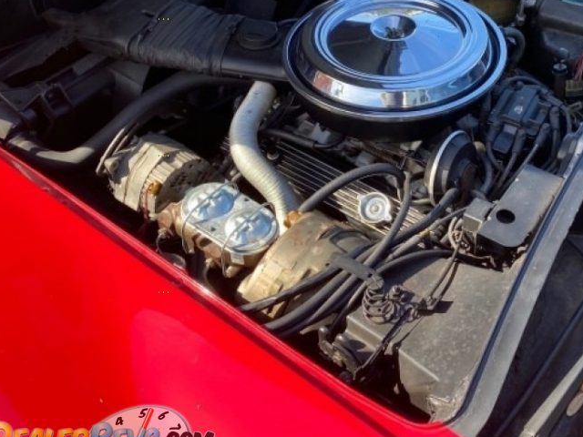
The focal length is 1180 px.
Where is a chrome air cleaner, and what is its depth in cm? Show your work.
Location: (393, 61)
Edges: (287, 68), (506, 52)
Size in pixels = √((506 − 287)² + (68 − 52)²) = 220 px
Real size ≈ 36.9 cm
Distance from the camera = focal length × real size / size in pixels = 1180 × 36.9 / 220 = 197.9 cm
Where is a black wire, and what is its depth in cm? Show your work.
Location: (348, 180)
Edges: (298, 208), (396, 167)
Size in pixels = √((396 − 298)² + (208 − 167)²) = 106 px
Real size ≈ 16.9 cm
Distance from the camera = focal length × real size / size in pixels = 1180 × 16.9 / 106 = 188.1 cm
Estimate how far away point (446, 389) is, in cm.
163.0
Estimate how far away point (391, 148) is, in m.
2.028
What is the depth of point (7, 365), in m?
1.698
